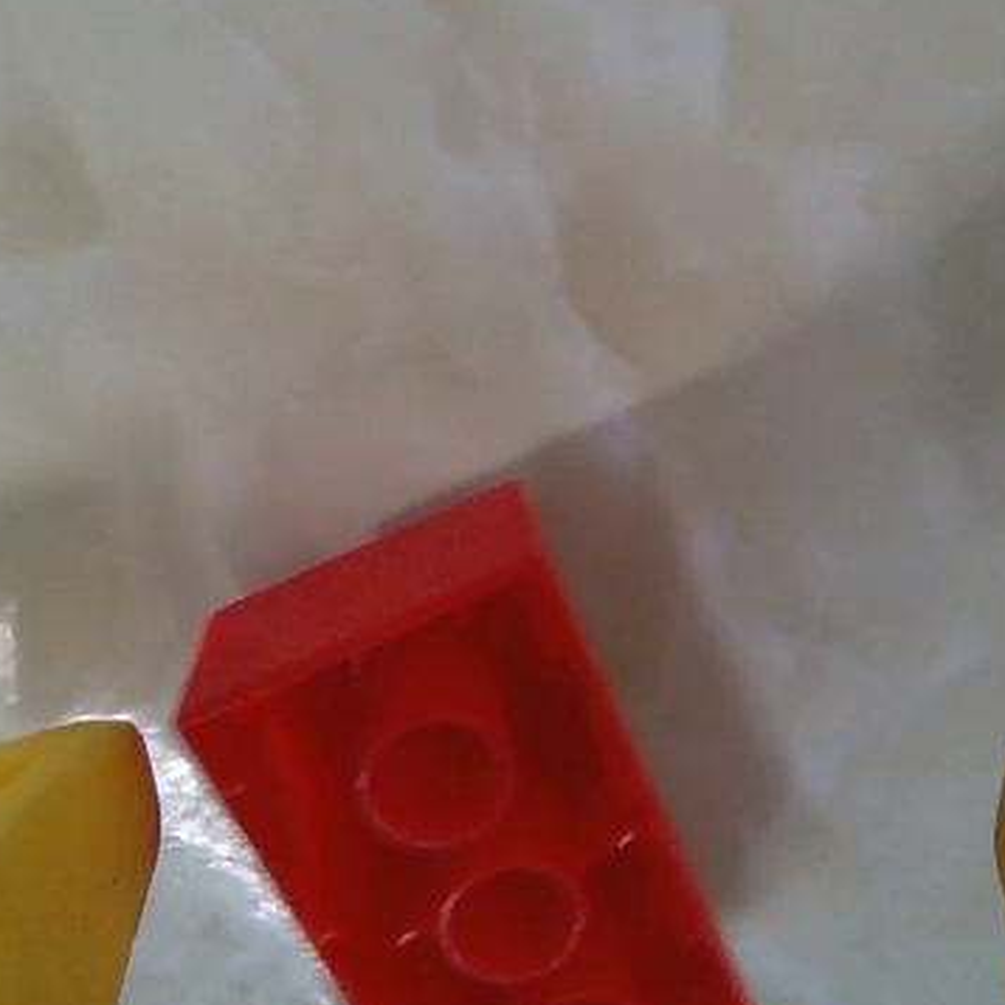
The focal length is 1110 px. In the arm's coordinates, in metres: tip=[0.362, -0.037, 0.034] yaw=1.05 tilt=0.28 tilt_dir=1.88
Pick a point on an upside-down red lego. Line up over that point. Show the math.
Upside-down red lego: pixel (460, 823)
Going straight down, the gripper lands at: (563, 745)
Gap right in the image ≈ -0.010 m
Gap up in the image ≈ -0.003 m
Image right, in the arm's axes = (cos(yaw), sin(yaw)) = (cos(1.05), sin(1.05)) = (0.498, 0.867)
Image up, in the arm's axes = (-sin(yaw), cos(yaw)) = (-0.867, 0.498)
Move = gap right · image right + gap up · image up = -0.010 · (0.498, 0.867) + (-0.003) · (-0.867, 0.498) = (-0.002, -0.010) m
Target = tip + move = (0.362, -0.037) + (-0.002, -0.010) = (0.360, -0.047) m
Length of the move = √((-0.002)² + (-0.010)²) = 0.010 m
Lined up before the move (within 0.02 m)? 0.010 < 0.02, so yes
